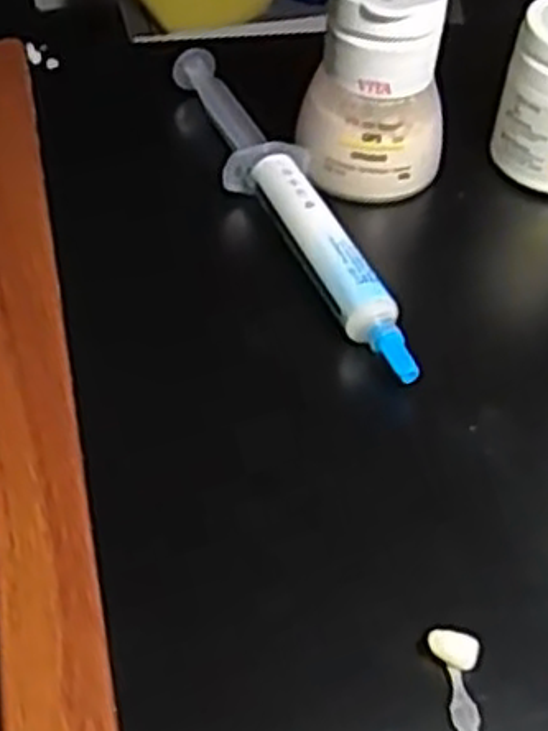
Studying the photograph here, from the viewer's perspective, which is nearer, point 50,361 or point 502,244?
point 50,361

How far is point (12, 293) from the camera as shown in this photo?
316 millimetres

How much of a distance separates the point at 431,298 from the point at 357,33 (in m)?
0.10

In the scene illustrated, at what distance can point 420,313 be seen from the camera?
0.38 meters

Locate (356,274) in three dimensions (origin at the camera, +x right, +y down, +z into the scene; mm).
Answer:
(24, -27, 308)

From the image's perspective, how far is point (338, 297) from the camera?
0.999 ft

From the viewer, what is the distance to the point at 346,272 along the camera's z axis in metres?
0.31

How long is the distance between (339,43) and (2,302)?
130 mm

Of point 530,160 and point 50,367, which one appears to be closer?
point 50,367

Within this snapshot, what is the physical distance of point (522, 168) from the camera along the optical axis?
0.36 m

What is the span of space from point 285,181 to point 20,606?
0.524 feet

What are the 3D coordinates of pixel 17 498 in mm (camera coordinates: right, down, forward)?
(-64, 33, 263)

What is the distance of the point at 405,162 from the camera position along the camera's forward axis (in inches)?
13.69

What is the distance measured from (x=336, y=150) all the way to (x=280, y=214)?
32 millimetres

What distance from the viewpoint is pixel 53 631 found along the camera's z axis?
0.24m

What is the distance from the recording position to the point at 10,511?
0.851 feet

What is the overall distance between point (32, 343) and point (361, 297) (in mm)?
95

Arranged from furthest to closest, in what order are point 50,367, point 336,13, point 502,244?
1. point 502,244
2. point 336,13
3. point 50,367

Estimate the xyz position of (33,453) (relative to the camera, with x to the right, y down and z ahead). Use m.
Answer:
(-0.062, 0.023, 0.273)

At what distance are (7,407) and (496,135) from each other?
19.2 cm

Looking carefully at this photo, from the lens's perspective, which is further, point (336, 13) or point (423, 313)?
point (423, 313)

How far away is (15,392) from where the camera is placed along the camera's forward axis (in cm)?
28.8

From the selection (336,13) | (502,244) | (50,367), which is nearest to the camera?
(50,367)
